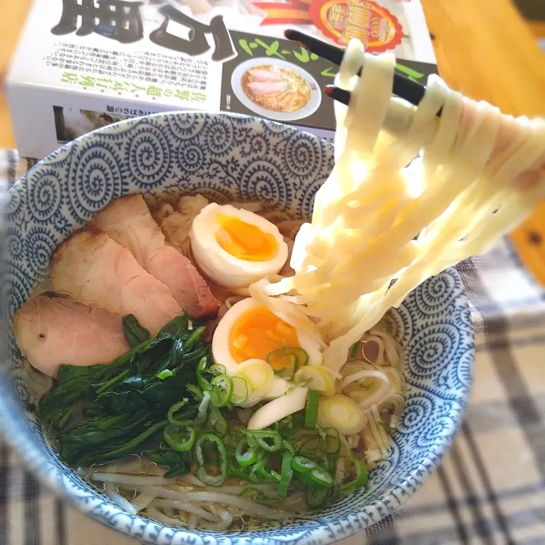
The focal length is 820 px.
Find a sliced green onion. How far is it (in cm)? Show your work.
Location: (221, 460)
Endpoints: (208, 433), (214, 486)
Span in the image = √((214 - 208)² + (486 - 433)²) = 53 px
Physical span ≈ 2.5 cm
Distance = focal length · physical span / span in the image = 820 · 2.5 / 53 = 38.7 cm
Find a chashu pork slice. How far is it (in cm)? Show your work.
Location: (111, 279)
Endpoints: (58, 248), (176, 315)
Span in the image = √((176 - 58)² + (315 - 248)²) = 136 px
Physical span ≈ 7.0 cm
Distance = focal length · physical span / span in the image = 820 · 7.0 / 136 = 42.2 cm
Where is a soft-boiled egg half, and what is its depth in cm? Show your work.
Location: (257, 347)
Endpoints: (223, 317), (291, 382)
Span in the image = √((291 - 223)² + (382 - 317)²) = 94 px
Physical span ≈ 4.8 cm
Distance = focal length · physical span / span in the image = 820 · 4.8 / 94 = 41.9 cm
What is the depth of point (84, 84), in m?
0.45
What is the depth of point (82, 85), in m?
0.45
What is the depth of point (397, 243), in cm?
34.3
